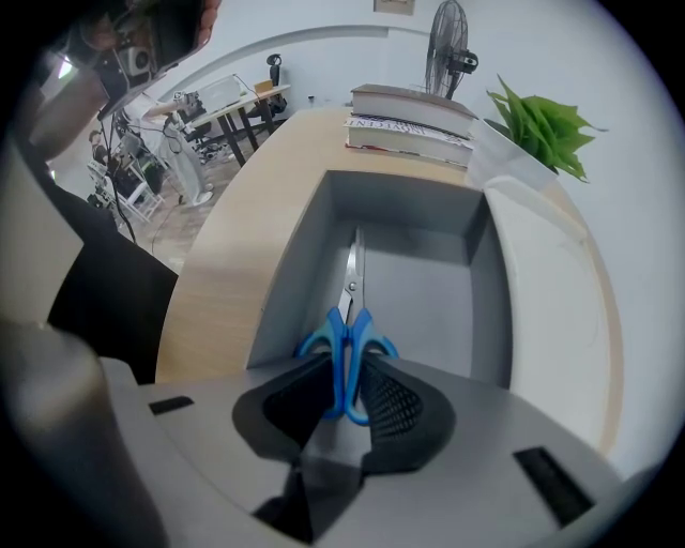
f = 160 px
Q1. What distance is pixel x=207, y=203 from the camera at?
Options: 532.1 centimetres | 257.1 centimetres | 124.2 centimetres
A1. 124.2 centimetres

